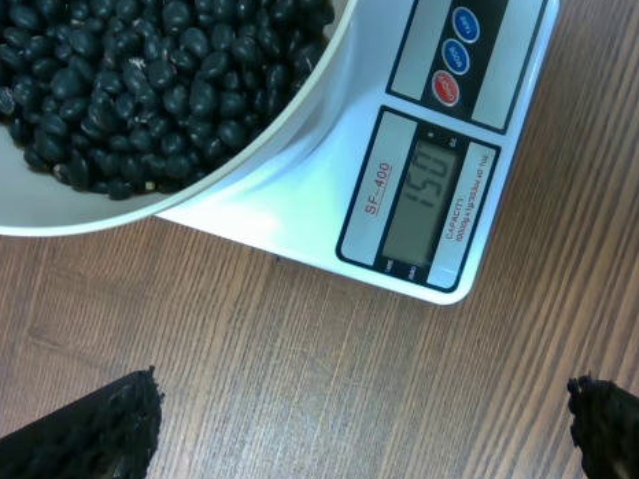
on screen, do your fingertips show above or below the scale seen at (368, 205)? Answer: Below.
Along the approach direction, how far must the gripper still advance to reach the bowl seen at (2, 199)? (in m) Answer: 0.049 m.
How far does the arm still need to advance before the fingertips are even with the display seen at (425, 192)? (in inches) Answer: 4.3 in.
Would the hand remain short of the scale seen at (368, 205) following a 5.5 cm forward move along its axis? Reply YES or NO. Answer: YES.
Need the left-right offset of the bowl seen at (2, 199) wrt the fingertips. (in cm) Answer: Left: 10.8 cm.
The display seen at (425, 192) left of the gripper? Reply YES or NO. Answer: NO.
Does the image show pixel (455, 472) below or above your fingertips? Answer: Below.
